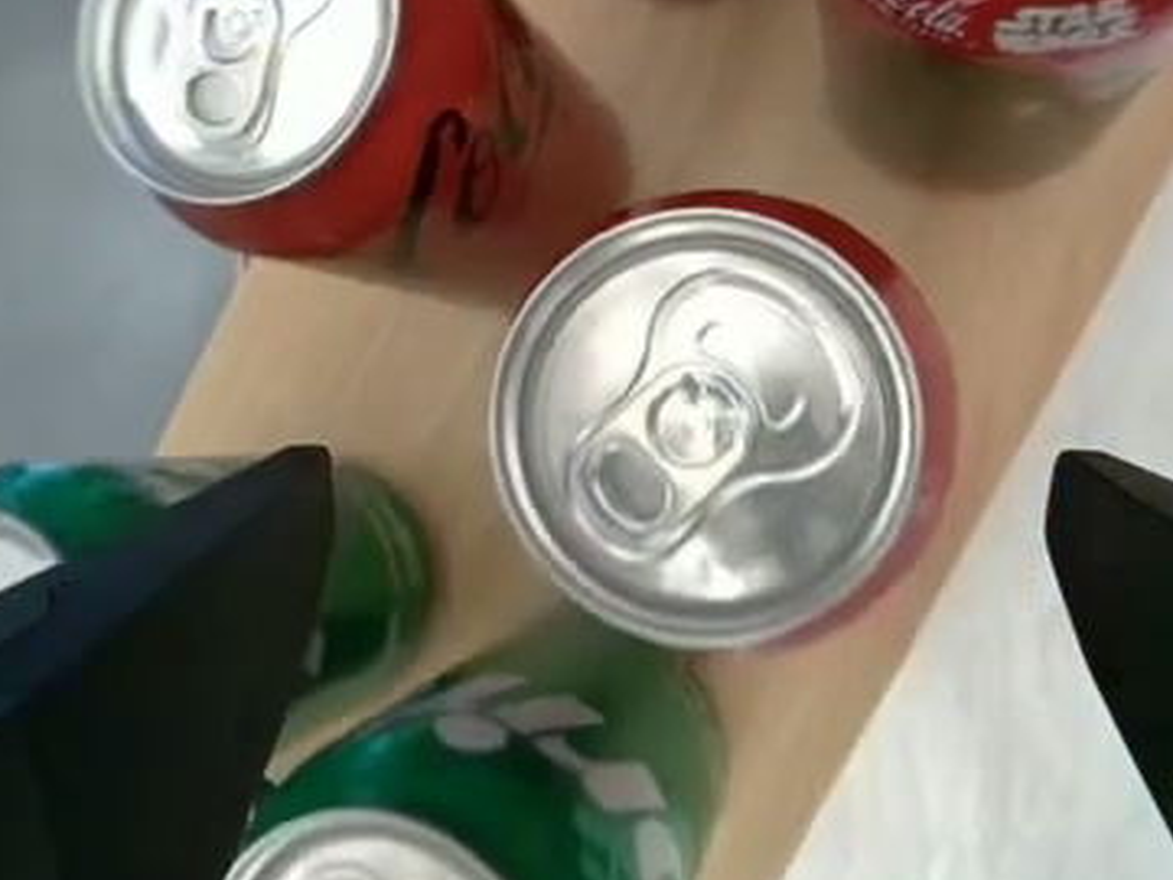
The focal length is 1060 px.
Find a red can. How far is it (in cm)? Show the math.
Location: (715, 431)
Endpoints: (668, 205), (757, 643)
Apparent span = sqrt((757 - 668)**2 + (643 - 205)**2) = 447 px
Physical span ~ 5.5 cm
Depth = focal length * physical span / apparent span = 1060 * 5.5 / 447 = 13.0 cm
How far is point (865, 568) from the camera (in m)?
0.127
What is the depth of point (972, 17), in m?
0.136
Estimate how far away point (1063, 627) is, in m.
0.365
